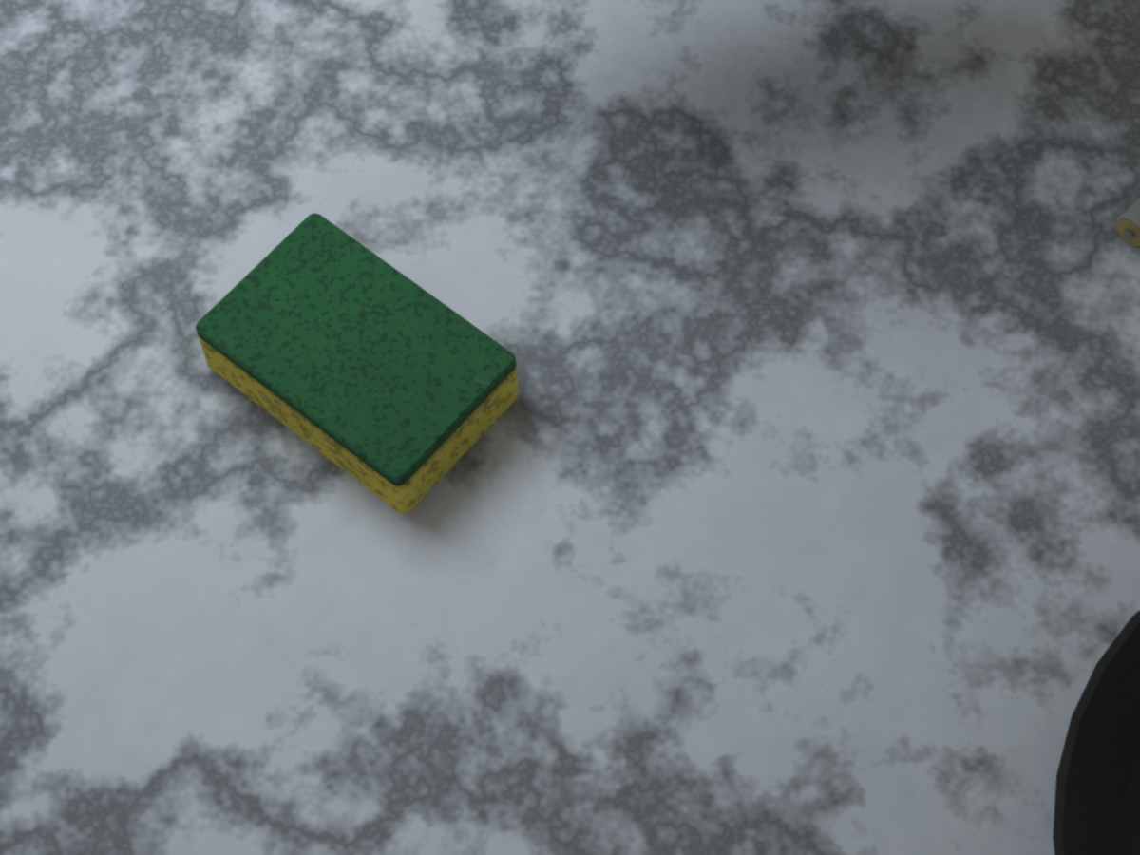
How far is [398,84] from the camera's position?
923 mm

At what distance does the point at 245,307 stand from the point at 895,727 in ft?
0.915

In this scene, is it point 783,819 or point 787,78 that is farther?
point 787,78

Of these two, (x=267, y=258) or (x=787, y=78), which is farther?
(x=787, y=78)

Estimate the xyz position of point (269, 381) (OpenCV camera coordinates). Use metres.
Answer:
(-0.108, -0.017, 0.827)

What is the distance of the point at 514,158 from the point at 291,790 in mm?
270

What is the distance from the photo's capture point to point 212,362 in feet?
2.801

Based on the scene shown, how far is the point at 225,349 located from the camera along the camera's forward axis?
83.3cm

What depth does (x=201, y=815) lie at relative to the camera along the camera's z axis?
782 millimetres

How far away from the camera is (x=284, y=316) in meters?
0.839

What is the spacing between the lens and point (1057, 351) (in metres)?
0.860

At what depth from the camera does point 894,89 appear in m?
0.917

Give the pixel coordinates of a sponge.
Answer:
[359,361]

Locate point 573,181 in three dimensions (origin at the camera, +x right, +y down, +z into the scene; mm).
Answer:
(1, -96, 900)

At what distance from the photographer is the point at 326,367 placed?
829 mm

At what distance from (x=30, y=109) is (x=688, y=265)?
0.895 ft

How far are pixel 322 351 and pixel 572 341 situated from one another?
9.7 centimetres

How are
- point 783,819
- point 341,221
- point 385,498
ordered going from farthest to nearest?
point 341,221 > point 385,498 > point 783,819
